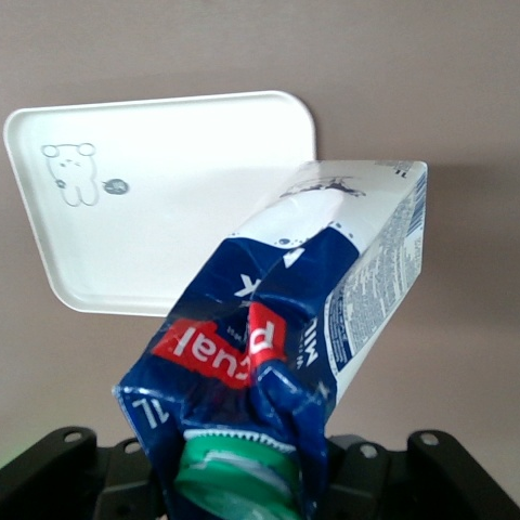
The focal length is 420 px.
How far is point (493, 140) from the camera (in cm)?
33.3
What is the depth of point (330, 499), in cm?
8.9
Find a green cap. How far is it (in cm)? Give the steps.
Location: (238, 479)
Edges: (177, 477), (298, 477)
Apparent span = 298 - 177 = 121 px
Real span ≈ 3.0 cm
Depth = focal length · real span / apparent span = 420 · 3.0 / 121 = 10.4 cm
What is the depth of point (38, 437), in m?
0.614
